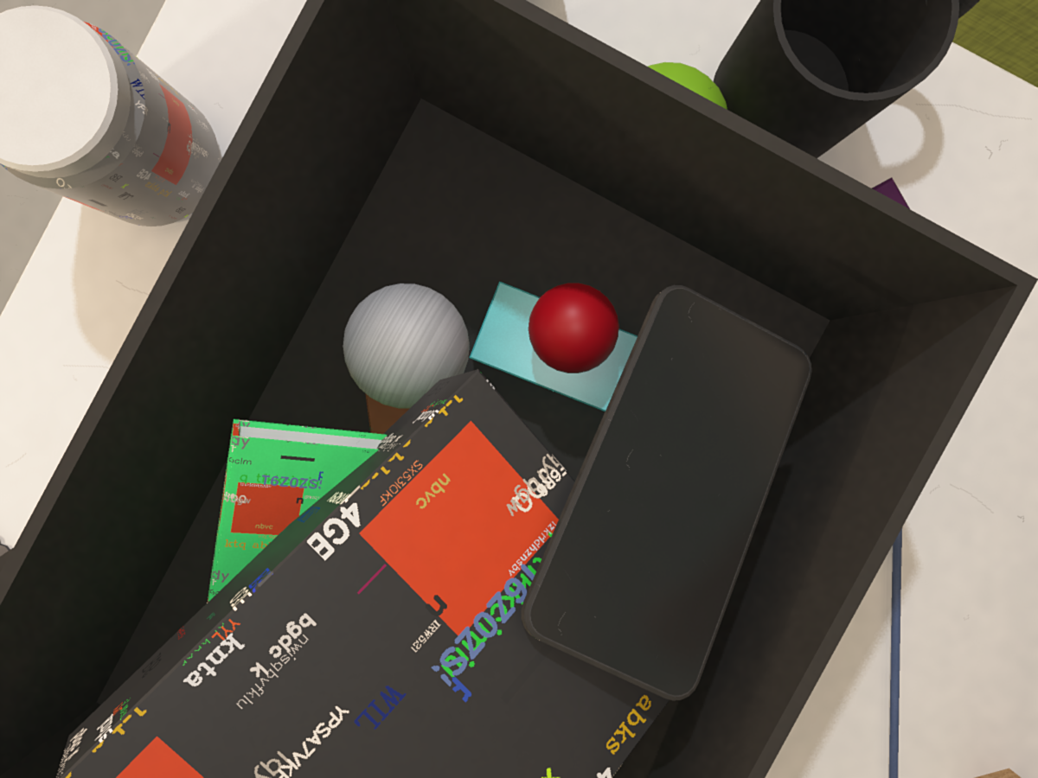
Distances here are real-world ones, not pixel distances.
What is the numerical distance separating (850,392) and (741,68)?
158 mm

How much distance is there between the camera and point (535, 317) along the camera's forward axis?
0.382 meters

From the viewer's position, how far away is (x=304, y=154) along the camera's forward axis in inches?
12.92

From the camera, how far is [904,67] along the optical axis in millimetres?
375

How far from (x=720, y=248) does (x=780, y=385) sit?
11.9 cm

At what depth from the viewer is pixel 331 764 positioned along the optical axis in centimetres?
26.6

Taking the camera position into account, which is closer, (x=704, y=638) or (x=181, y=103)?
(x=704, y=638)

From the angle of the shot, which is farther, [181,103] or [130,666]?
[130,666]

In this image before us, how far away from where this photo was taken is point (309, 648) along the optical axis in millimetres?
266

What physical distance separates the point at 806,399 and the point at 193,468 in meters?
0.304

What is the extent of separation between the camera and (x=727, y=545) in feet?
1.012

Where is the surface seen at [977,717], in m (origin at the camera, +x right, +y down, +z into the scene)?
(0.250, 0.179, 0.450)

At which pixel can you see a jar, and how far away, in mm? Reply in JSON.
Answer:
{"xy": [98, 121], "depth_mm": 333}

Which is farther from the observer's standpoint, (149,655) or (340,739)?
(149,655)

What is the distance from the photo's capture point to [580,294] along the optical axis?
0.376 meters

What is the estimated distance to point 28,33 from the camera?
1.090ft

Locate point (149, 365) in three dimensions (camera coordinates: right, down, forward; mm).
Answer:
(-131, -8, 293)

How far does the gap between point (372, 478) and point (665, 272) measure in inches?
9.03

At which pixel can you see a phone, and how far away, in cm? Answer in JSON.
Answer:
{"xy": [669, 495], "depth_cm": 30.7}
